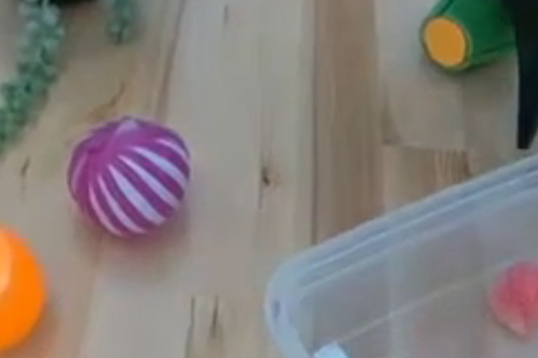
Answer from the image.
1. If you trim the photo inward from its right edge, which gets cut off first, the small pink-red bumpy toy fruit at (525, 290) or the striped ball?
the small pink-red bumpy toy fruit
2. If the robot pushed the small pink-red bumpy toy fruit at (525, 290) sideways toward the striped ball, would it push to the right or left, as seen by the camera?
left
